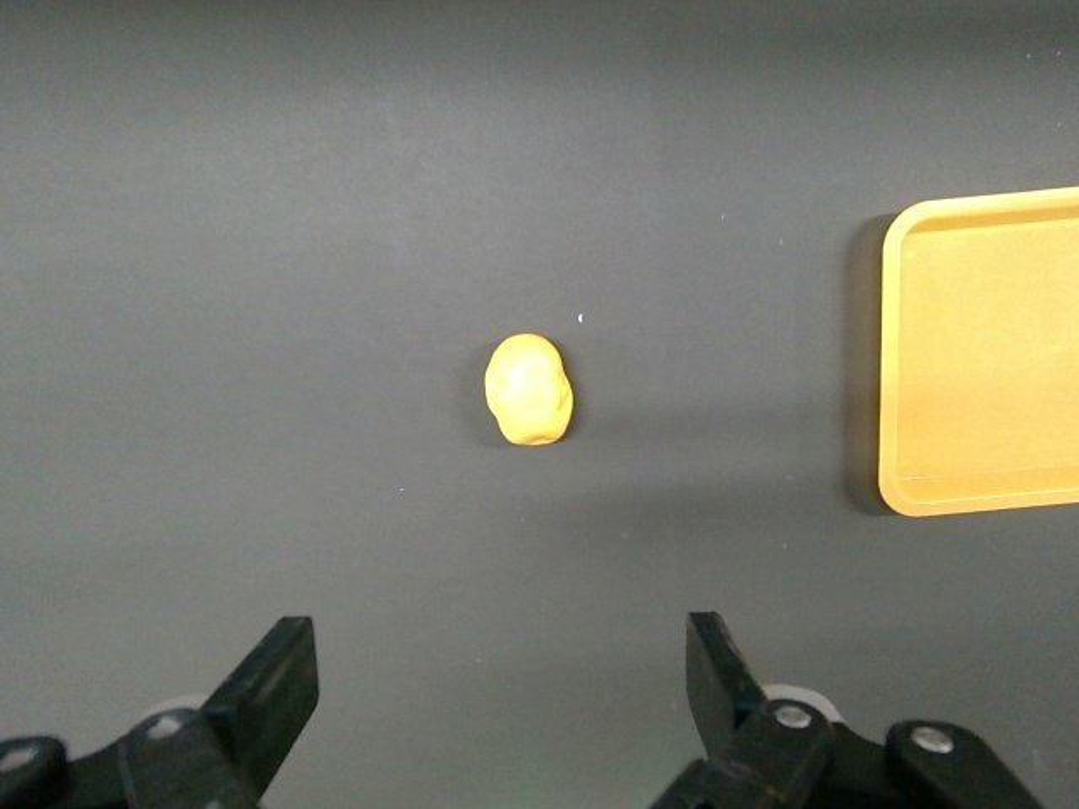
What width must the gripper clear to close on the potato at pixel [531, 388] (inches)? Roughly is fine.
3

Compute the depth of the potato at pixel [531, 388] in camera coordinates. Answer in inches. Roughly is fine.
20

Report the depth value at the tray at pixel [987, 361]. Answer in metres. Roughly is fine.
0.56

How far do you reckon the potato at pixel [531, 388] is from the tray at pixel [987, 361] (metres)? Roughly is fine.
0.39

